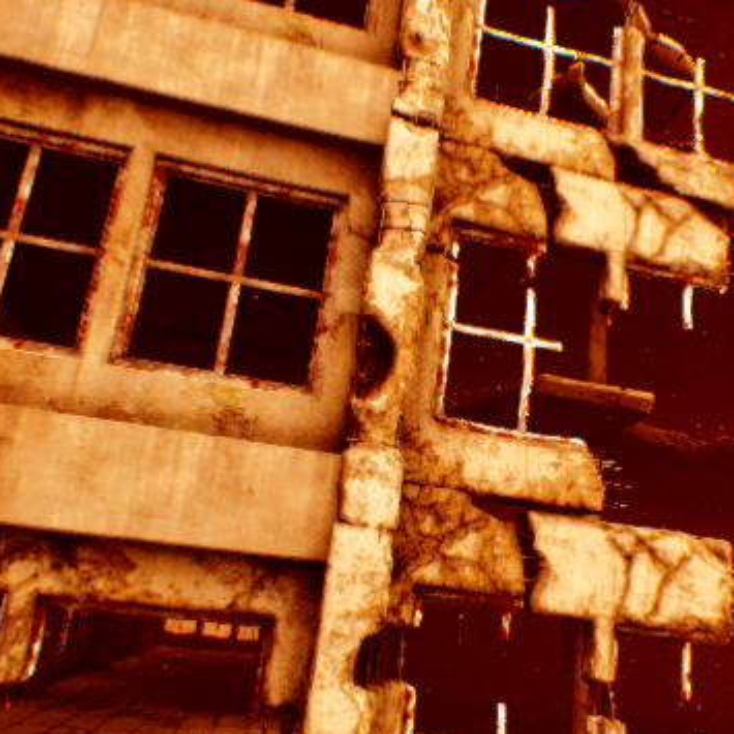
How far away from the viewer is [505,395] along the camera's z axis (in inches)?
424

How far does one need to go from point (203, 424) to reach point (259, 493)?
0.59m

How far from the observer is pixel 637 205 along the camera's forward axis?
5.40m

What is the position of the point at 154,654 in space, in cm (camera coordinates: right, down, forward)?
(-708, 975, 2191)

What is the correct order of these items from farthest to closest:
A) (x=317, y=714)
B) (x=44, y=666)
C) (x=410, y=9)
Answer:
(x=44, y=666) > (x=410, y=9) > (x=317, y=714)

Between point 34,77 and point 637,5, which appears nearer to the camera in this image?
point 34,77

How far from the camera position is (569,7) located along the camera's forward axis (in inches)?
410

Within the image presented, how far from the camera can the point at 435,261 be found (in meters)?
4.95

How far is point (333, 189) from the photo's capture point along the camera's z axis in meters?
5.02

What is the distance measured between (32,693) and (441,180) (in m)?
12.1

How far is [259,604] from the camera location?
13.1 feet

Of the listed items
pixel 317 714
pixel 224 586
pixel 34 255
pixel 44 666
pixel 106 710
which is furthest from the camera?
pixel 44 666

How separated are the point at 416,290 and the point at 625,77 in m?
2.95

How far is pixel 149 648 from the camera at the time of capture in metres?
24.1

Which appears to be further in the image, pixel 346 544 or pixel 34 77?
pixel 34 77

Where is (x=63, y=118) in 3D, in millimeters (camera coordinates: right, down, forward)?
(-2012, -1625, 4906)

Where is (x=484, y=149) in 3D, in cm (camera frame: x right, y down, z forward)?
(95, -166, 535)

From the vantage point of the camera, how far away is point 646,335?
47.2 feet

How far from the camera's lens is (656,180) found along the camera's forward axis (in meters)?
5.53

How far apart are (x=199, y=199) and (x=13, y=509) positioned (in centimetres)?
359

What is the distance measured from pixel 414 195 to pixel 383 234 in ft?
1.22

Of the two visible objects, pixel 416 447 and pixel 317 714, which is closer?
pixel 317 714

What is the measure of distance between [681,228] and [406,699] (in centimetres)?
424
